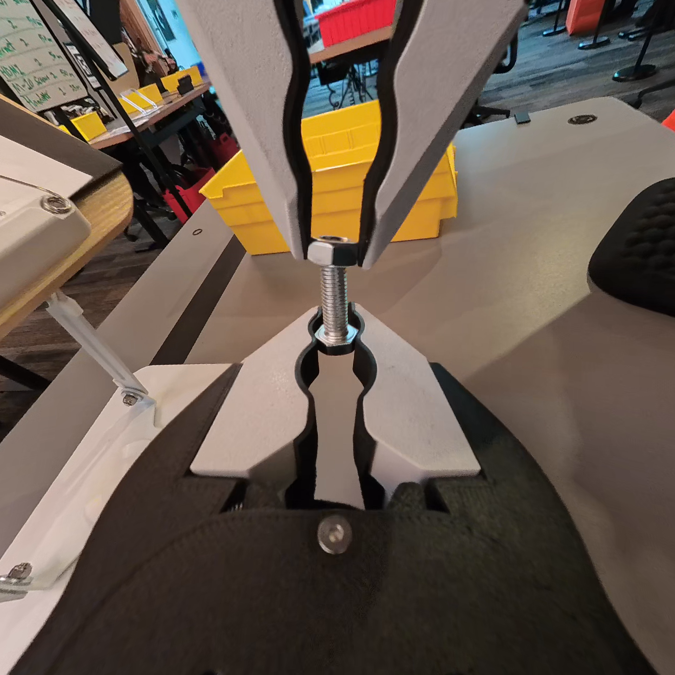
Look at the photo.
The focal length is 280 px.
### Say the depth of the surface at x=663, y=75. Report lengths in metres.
It's about 2.028m away.

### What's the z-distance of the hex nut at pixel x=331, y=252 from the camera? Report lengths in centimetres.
9.0cm.

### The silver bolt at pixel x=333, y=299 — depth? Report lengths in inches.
It's 4.1in away.

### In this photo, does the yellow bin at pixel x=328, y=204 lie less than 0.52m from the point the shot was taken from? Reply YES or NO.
YES

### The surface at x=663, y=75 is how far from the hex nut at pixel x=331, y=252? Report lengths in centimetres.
Best guess: 355.7cm.

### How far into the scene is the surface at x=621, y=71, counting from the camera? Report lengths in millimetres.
That's 2142mm.

